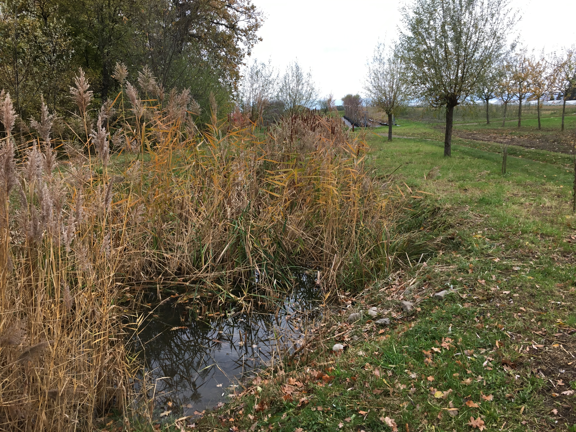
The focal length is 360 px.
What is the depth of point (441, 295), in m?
3.678
